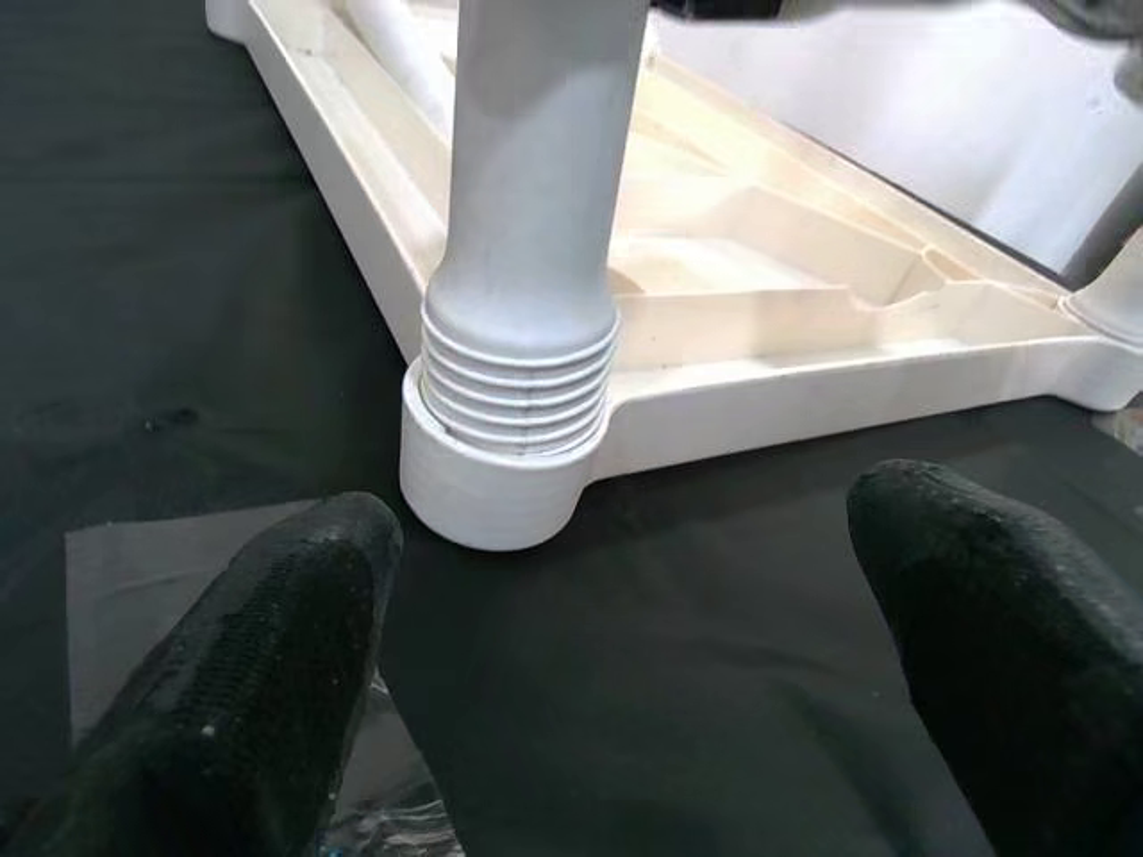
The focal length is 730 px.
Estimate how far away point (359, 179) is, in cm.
26.5
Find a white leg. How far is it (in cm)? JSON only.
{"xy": [506, 388], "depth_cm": 16.6}
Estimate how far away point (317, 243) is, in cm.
30.4
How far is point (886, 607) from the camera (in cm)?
9.0
